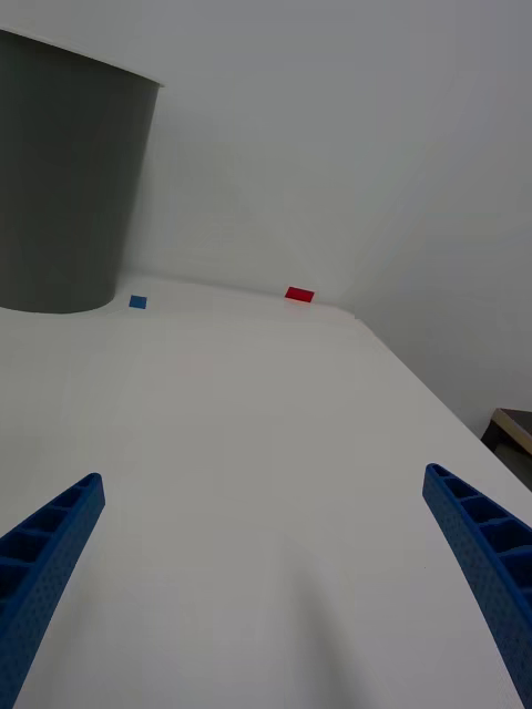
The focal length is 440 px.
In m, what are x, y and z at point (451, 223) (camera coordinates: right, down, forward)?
(0.286, -0.202, 0.660)

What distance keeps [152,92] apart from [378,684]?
0.463 meters

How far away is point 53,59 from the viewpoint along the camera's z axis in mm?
320

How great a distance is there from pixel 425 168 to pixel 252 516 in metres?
0.550

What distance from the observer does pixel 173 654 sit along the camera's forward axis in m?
0.186

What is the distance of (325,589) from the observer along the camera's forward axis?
23.3cm

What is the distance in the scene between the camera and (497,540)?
0.119m

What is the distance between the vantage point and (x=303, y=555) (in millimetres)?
250

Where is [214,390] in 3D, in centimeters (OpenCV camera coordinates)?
(-4.4, 3.1, 38.4)

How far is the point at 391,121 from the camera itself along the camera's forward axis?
22.28 inches

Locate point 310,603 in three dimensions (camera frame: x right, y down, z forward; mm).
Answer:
(24, 129, 224)

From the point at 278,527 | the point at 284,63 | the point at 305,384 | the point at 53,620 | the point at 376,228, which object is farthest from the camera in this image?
the point at 376,228

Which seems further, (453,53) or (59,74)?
(453,53)

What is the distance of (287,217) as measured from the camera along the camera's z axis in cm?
60.9

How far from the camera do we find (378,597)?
0.237 meters

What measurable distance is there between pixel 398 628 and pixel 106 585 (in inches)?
5.87

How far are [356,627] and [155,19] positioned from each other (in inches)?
22.77

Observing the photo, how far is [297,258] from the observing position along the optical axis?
644 millimetres

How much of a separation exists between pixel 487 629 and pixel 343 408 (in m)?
0.211

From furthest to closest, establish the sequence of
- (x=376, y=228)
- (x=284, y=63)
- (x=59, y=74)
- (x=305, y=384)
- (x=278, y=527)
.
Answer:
(x=376, y=228) > (x=284, y=63) > (x=305, y=384) > (x=59, y=74) > (x=278, y=527)

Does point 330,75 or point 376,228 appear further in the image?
point 376,228

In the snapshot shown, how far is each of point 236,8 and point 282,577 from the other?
0.556 metres
